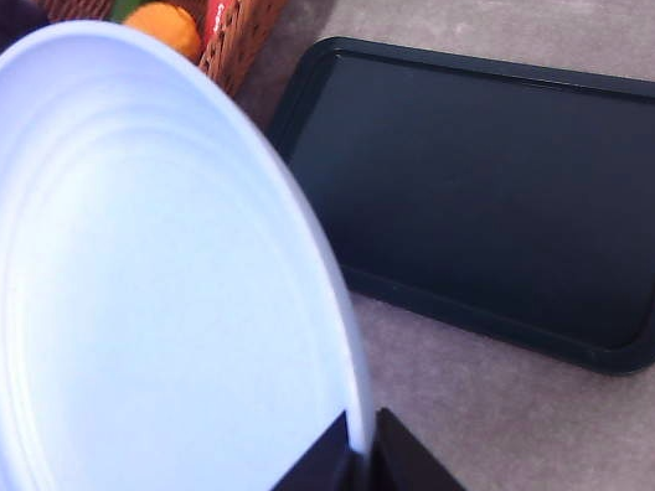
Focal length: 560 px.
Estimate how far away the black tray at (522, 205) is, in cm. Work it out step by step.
Actual size ≈ 16.1 cm
Opposite edges: (444, 320), (522, 66)
Size in the image = sqrt((522 - 444)^2 + (320 - 66)^2) = 266 px
Distance = focal length * actual size / size in the image = 560 * 16.1 / 266 = 33.9 cm
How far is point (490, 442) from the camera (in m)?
0.283
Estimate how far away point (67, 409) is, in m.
0.188
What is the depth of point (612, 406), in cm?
27.2
